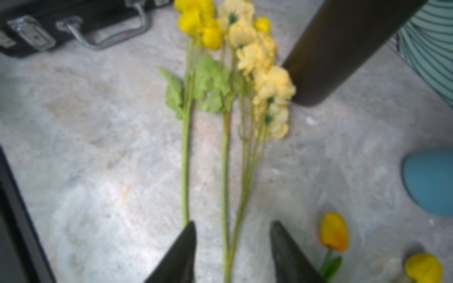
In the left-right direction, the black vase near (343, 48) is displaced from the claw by 14 cm right.
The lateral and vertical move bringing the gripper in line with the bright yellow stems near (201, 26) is 5 cm left and 13 cm up.
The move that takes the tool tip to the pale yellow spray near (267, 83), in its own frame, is 5 cm right, 5 cm up and 17 cm forward.
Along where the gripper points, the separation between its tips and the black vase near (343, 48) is 16 cm.
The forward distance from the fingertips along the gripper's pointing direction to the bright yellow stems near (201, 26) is 26 cm.
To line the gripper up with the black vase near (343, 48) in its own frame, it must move 9 cm up.
